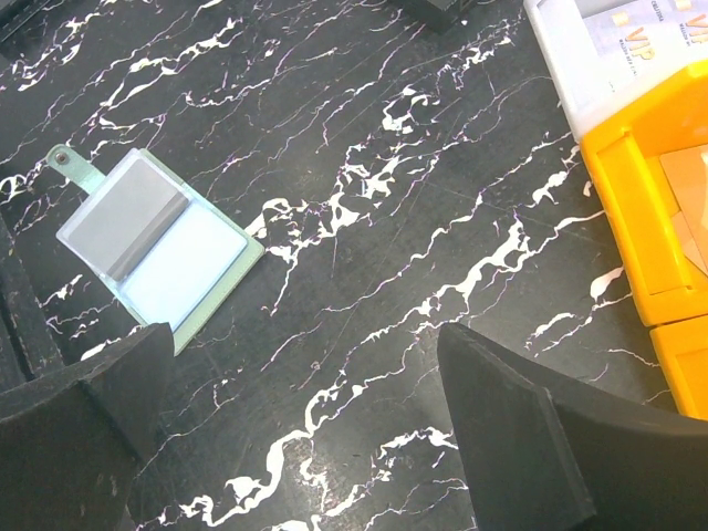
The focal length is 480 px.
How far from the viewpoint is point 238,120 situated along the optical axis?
396mm

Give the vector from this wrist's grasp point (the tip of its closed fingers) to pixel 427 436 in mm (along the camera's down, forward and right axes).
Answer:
(84, 148, 60)

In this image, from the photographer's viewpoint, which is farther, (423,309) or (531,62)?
(531,62)

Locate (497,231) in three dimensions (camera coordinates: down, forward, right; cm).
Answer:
(-2.2, 32.9, 9.4)

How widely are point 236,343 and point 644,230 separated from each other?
259mm

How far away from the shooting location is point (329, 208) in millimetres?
356

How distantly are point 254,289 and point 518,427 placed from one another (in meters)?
0.274

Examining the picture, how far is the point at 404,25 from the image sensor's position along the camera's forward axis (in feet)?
1.301

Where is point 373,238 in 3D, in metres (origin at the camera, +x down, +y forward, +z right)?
(-0.019, 0.343, 0.013)

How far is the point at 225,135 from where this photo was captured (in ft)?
1.290

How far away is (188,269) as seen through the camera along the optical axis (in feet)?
1.147

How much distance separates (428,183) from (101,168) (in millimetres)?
284

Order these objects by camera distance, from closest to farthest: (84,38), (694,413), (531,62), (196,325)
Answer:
(694,413) < (196,325) < (531,62) < (84,38)

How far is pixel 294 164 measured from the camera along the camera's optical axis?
0.373 metres

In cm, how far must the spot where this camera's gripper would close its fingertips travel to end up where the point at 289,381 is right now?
18.4

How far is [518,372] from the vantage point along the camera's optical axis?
0.099 meters

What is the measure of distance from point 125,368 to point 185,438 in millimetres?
243

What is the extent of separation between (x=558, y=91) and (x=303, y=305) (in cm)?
22.1

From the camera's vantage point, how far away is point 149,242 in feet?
1.188

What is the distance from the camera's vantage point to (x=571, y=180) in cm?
33.2

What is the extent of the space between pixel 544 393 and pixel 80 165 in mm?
442

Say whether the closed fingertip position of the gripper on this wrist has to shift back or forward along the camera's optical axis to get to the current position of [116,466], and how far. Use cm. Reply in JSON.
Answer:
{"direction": "back", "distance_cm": 5.4}

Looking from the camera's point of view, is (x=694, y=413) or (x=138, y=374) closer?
(x=138, y=374)

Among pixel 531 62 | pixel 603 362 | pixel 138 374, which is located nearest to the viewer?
pixel 138 374

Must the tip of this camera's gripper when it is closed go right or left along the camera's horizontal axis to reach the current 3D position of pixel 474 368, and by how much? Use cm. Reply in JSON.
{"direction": "right", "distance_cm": 4.4}

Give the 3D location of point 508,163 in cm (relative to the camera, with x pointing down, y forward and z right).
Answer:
(-7.1, 34.4, 10.6)

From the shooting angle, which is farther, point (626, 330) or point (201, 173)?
point (201, 173)
